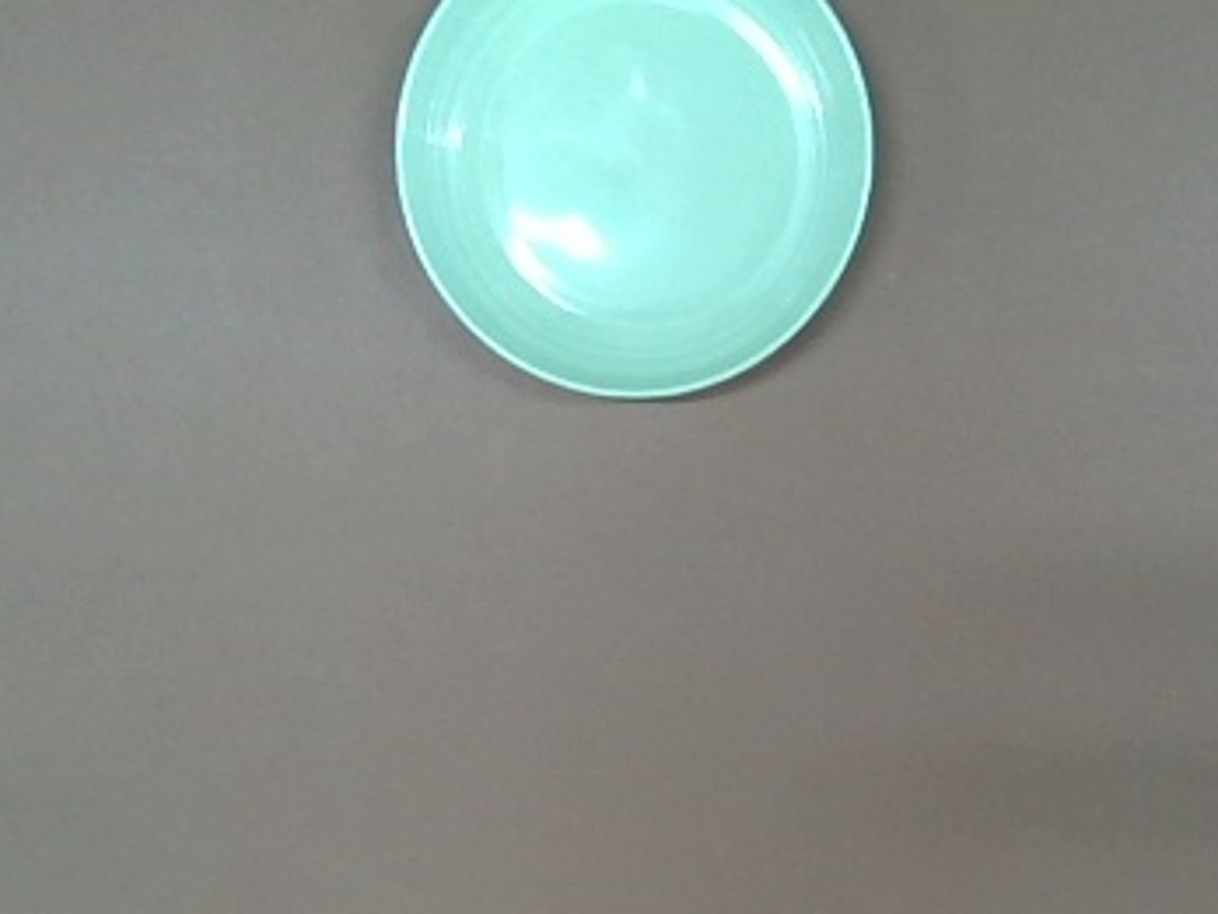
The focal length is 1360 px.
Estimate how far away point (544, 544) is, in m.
0.619
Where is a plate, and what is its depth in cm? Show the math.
Location: (631, 117)
Edges: (397, 150), (873, 150)
Size in pixels = 873 − 397 = 476 px
Actual size ≈ 20.0 cm
Depth = focal length × actual size / size in pixels = 1360 × 20.0 / 476 = 57.1 cm
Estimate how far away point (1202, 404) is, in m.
0.604
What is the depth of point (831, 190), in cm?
57.8
